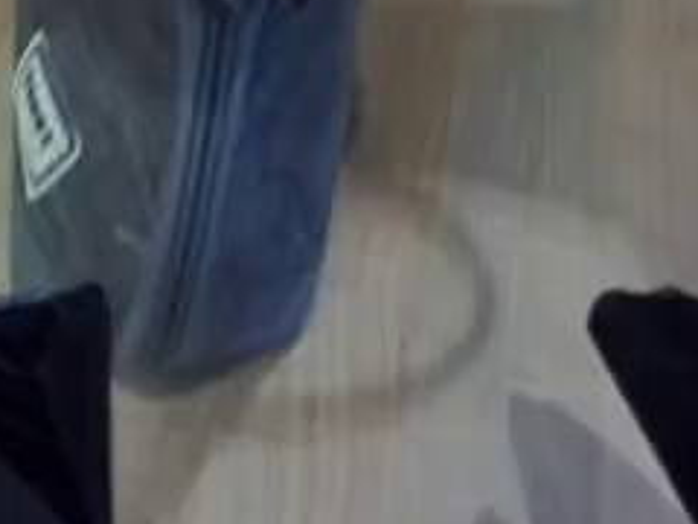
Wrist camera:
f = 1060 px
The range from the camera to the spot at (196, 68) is 203 mm.
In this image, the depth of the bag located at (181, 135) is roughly 208 mm.
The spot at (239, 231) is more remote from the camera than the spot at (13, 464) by 92 mm.
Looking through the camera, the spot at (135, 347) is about 235 mm away.
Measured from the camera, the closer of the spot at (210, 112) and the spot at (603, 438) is the spot at (210, 112).
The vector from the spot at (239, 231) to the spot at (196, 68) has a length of 39 mm.
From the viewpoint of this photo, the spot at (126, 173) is 219 mm away.
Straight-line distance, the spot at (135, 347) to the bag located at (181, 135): 54 mm.
